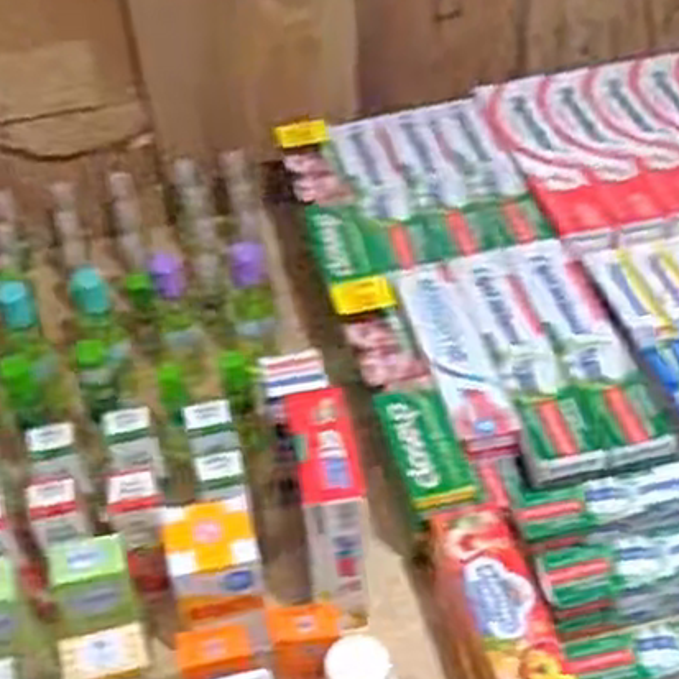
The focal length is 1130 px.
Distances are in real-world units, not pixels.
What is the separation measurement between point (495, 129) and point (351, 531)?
1.566 ft

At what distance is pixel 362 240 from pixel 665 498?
32.4cm

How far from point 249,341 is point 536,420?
0.777 ft

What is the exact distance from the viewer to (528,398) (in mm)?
781

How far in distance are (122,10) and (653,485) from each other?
1.959 ft

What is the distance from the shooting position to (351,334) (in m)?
0.833

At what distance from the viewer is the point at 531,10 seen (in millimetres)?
1093

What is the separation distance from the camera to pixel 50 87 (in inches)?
40.49

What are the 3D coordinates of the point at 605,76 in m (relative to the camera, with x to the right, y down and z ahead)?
(0.242, -0.234, 1.070)

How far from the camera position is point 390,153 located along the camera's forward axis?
99.7 cm

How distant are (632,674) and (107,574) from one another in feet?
1.069

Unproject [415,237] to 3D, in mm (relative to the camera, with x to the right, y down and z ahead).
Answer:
(61, -79, 922)

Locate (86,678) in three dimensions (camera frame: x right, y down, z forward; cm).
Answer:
(-13.8, 18.4, 59.3)

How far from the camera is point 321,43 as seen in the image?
3.432 feet

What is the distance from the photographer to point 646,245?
36.18 inches

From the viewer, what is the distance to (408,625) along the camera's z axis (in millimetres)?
731

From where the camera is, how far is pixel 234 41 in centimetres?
103.2

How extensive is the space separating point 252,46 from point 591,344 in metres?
0.425
